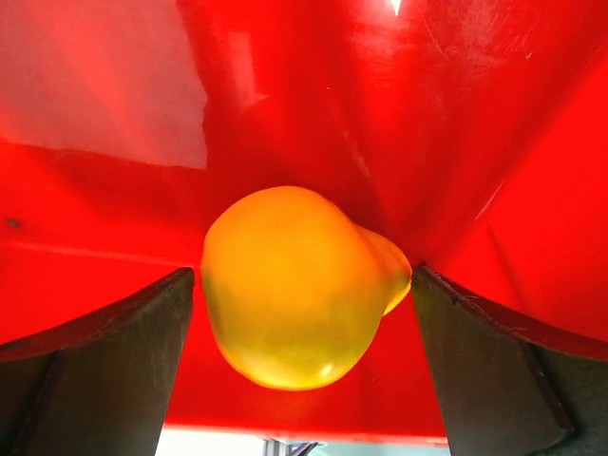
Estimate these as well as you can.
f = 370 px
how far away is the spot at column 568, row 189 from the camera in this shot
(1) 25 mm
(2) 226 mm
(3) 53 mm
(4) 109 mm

(4)

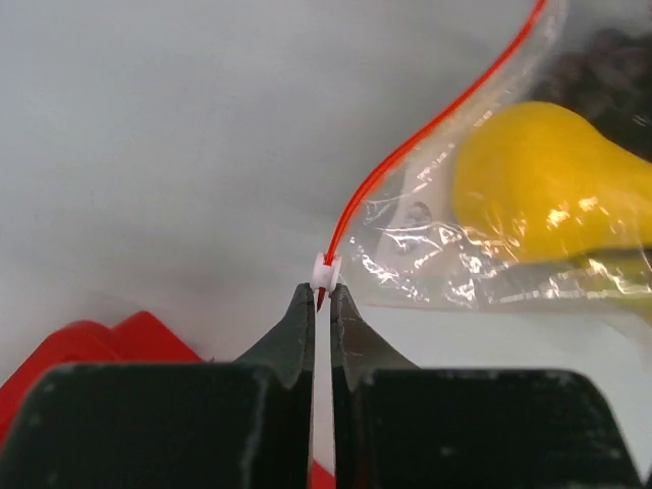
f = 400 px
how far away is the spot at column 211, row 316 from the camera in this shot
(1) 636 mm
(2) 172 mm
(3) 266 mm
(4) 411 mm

(3)

